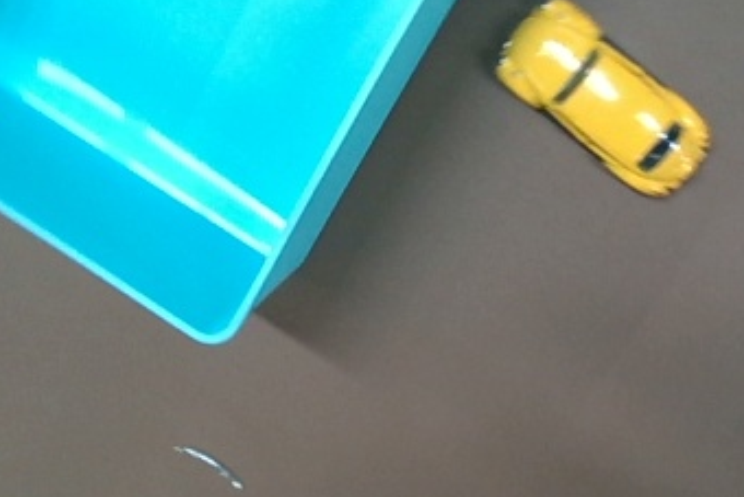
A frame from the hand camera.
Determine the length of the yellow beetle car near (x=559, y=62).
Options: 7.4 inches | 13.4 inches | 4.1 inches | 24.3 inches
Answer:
4.1 inches
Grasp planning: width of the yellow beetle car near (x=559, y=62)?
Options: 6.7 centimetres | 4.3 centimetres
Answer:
4.3 centimetres
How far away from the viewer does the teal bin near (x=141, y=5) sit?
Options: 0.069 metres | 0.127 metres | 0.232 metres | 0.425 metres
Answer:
0.425 metres
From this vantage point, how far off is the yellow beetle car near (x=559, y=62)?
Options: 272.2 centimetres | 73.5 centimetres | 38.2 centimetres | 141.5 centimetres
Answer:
38.2 centimetres
